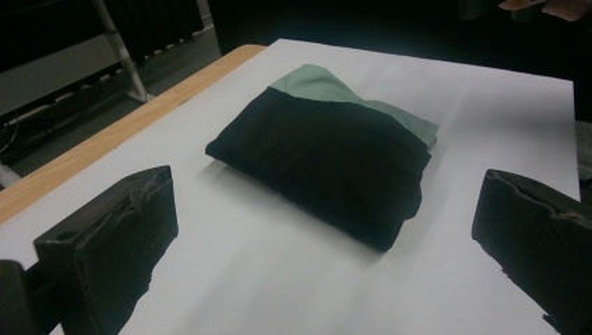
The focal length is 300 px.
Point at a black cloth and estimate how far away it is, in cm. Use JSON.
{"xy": [331, 152], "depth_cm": 26.8}
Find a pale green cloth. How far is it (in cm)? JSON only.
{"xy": [309, 83], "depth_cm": 34.1}
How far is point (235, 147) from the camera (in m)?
0.31
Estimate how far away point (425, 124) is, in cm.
32.3
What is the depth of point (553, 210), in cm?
6.7
